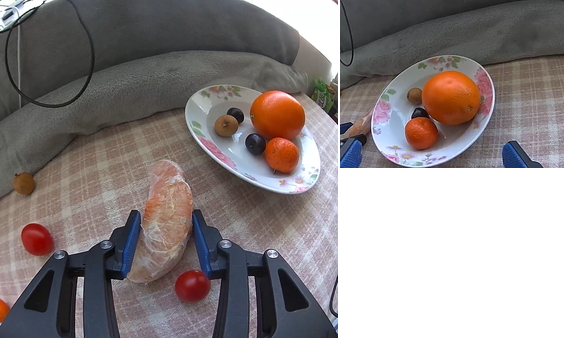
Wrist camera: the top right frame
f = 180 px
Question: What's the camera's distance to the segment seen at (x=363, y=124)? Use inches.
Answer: About 11 in.

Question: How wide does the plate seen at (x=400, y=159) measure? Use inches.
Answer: About 7 in.

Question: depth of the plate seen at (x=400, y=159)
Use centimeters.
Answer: About 20 cm.

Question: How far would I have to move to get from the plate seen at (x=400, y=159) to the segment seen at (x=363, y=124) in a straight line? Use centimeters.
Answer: About 11 cm.

